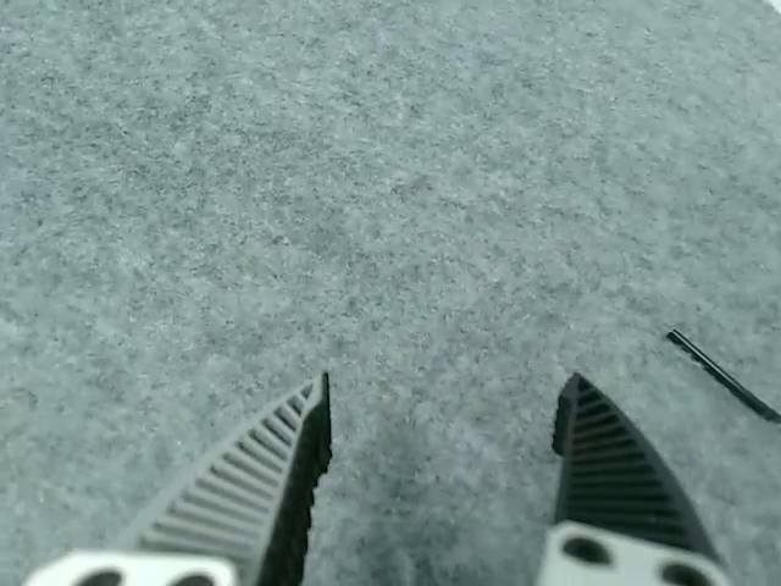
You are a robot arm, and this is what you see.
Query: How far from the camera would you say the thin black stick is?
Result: The thin black stick sits about 19.9 cm away.
